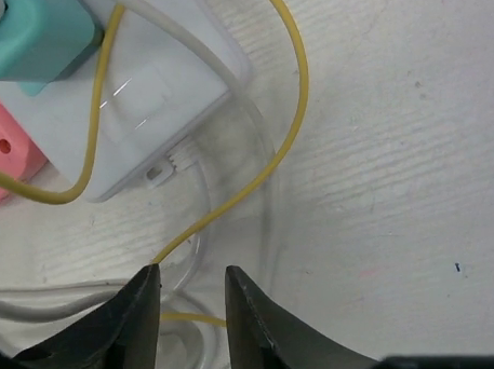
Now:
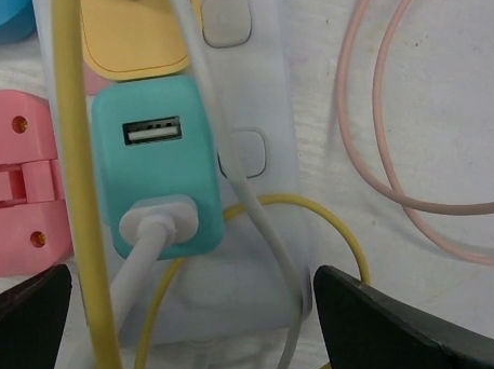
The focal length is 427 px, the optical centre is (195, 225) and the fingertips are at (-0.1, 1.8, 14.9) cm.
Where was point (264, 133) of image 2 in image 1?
out of view
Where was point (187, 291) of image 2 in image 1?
[125, 109]
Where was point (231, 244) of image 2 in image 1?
[133, 45]
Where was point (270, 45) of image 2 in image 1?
out of view
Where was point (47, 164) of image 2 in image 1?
out of view
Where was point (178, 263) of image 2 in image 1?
[99, 89]
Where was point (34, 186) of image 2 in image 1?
out of view
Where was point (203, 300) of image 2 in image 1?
[144, 110]
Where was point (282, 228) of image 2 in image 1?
[163, 0]
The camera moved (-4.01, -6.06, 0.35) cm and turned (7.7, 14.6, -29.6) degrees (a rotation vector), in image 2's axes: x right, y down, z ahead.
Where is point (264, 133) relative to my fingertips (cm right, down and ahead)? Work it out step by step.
In image 1: out of view, so can't triangulate
Depth by eye ≈ 13.3 cm
Right of the camera = (x - centre x) · depth / focal length = (264 - 195) · 13.3 / 427 = 2.1 cm
Down from the camera = (y - centre y) · depth / focal length = (133 - 225) · 13.3 / 427 = -2.9 cm
Offset = (right, down, depth) - fingertips = (2.1, -2.9, 13.3) - (-0.1, 1.8, 14.9) = (2.2, -4.7, -1.6) cm
Would closing now pinch that exact spot? no
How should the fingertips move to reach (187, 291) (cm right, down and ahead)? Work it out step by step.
In image 1: (125, 109)
Lens distortion: small
Without the rotation = (125, 109) rotated by (-7.7, -14.6, 29.6) degrees = (71, 114)
Disparity in y = 114 - 291 = -177 px
Pixels from centre = 114 - 225 = -111 px
Depth = (focal length · move down - pixels from centre · move ahead) / disparity = (427 · (-6.06) - (-111) · 0.35) / (-177) = (-2587.62 - (-38.85)) / (-177) = -2548.77 / (-177) = 14.4 cm
Right of the camera = (x - centre x) · depth / focal length = (187 - 195) · 14.4 / 427 = -0.3 cm
Down from the camera = (y - centre y) · depth / focal length = (291 - 225) · 14.4 / 427 = 2.2 cm
Offset = (right, down, depth) - fingertips = (-0.3, 2.2, 14.4) - (-0.1, 1.8, 14.9) = (-0.2, 0.4, -0.5) cm
Would closing now pinch that exact spot? yes
